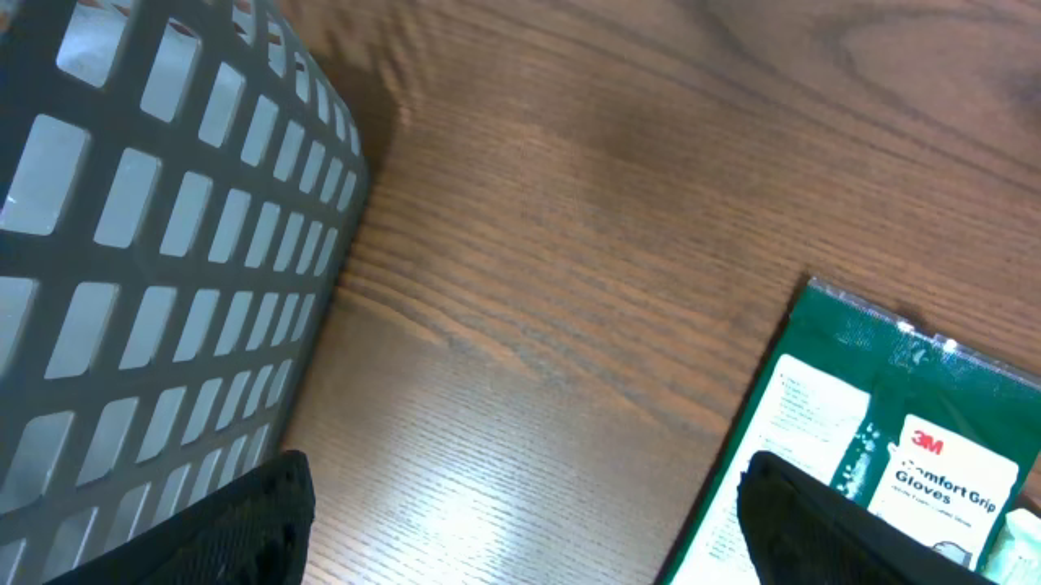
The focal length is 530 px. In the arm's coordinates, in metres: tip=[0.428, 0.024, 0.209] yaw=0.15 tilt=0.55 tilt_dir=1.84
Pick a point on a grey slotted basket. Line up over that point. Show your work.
Grey slotted basket: at (186, 176)
Where the gripper would land: (548, 382)
Error right in the image ≈ -0.103 m
Error up in the image ≈ 0.072 m
Image right, in the arm's axes = (cos(yaw), sin(yaw)) = (cos(0.15), sin(0.15)) = (0.989, 0.149)
Image up, in the arm's axes = (-sin(yaw), cos(yaw)) = (-0.149, 0.989)
Move = error right × image right + error up × image up = -0.103 × (0.989, 0.149) + 0.072 × (-0.149, 0.989) = (-0.113, 0.056) m
New position = tip + move = (0.428, 0.024) + (-0.113, 0.056) = (0.315, 0.080) m
Distance to move = √((-0.113)² + 0.056²) = 0.126 m
Lined up before moving (within 0.02 m)? 0.126 ≥ 0.02, so no
